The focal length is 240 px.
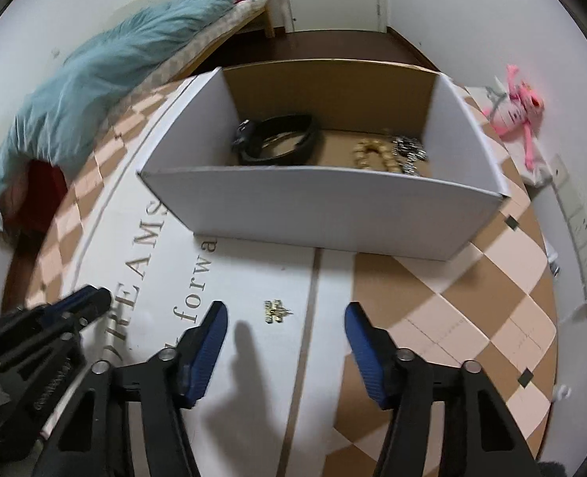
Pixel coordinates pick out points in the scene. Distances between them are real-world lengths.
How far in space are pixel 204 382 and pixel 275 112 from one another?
202 mm

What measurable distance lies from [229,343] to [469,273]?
0.517 ft

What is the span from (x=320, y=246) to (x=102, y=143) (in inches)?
14.99

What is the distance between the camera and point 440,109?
0.134 metres

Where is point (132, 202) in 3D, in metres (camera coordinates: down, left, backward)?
(-0.036, 0.155, -0.197)

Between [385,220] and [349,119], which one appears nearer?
[385,220]

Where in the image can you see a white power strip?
[580, 228]

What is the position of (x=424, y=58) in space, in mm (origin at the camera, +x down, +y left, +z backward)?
(-1164, -856, -1078)

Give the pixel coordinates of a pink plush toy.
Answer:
(516,110)

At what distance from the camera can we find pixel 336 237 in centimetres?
13.5

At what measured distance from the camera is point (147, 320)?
14.1 centimetres

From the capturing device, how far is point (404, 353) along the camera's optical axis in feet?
0.240

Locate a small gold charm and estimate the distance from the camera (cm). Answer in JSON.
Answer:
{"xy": [276, 312], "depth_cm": 13.5}

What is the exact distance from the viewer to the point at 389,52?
4.135 ft

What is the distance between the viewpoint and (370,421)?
0.099m

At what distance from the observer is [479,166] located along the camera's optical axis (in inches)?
3.73

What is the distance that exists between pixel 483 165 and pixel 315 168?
0.087 meters

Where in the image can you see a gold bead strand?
(370,153)

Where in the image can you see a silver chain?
[410, 149]

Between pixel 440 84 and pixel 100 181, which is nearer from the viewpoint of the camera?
pixel 440 84

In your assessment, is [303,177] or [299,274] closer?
[303,177]

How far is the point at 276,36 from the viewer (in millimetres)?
1631

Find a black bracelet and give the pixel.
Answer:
(280, 139)
